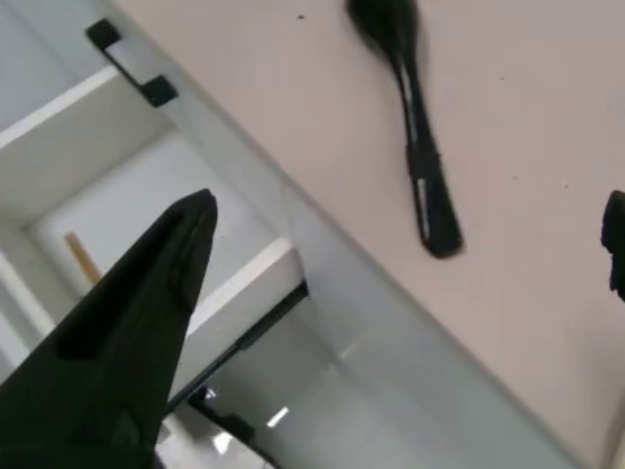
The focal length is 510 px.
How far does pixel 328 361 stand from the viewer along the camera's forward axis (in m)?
0.954

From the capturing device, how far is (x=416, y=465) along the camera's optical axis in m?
0.884

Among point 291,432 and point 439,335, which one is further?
point 291,432

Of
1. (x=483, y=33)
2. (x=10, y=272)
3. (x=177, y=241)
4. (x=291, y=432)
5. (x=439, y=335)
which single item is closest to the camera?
(x=177, y=241)

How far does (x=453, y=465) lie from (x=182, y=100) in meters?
0.486

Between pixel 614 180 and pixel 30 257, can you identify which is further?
pixel 30 257

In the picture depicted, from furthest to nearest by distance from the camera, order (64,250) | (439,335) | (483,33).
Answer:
(64,250), (483,33), (439,335)

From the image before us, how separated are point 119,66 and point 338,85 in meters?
0.262

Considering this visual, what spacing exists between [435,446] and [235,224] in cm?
36.7

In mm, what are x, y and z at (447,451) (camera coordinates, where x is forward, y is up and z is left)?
(527, -228, -142)

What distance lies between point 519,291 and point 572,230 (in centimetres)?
4.2

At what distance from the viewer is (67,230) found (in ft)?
2.300

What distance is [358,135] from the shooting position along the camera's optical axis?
0.828ft

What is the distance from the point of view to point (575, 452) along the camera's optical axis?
0.193 meters

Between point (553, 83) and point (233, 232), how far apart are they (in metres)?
0.482

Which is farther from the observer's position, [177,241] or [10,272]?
[10,272]

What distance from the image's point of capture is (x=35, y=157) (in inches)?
24.99

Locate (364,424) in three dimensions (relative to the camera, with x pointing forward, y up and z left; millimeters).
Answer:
(914, -340, -95)

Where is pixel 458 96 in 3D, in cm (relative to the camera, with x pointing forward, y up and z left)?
(25.9, 7.3, -7.7)

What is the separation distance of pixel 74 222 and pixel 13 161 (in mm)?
111

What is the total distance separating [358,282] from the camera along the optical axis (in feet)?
1.056

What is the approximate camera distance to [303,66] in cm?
27.0

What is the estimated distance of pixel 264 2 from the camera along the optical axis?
0.941ft
